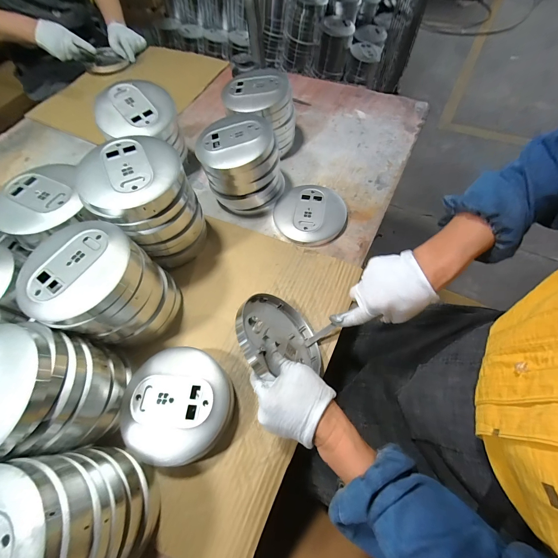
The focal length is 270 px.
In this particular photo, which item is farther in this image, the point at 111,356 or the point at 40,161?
the point at 40,161

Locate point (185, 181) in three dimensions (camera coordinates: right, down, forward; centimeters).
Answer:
(-14.4, -15.0, 41.5)

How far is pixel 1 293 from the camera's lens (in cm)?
32.6

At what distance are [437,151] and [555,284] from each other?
1.636m

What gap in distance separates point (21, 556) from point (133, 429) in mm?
128

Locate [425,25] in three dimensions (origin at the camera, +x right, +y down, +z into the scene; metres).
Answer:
(1.105, -1.912, 2.028)

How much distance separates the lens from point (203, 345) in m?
0.417

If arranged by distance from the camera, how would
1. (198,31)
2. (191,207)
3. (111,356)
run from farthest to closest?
(198,31) → (191,207) → (111,356)

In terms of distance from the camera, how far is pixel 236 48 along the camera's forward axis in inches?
48.01

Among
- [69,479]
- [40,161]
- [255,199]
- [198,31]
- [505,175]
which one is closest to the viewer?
[69,479]

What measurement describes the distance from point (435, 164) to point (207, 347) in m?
1.500

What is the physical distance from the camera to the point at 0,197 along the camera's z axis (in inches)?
14.97

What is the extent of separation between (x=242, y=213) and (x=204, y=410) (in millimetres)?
352

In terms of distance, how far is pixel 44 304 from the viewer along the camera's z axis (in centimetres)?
29.7

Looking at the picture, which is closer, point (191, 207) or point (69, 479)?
point (69, 479)

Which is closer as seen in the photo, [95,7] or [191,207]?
[191,207]

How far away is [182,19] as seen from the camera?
1.287m

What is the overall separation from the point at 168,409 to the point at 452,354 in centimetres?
38.0

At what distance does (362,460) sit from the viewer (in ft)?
0.854

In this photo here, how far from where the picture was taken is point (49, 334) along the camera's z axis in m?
0.301

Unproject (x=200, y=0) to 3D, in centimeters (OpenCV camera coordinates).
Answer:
(-35.7, -126.1, 121.9)

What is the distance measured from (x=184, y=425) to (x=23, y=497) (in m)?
0.141

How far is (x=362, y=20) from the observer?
1090 mm
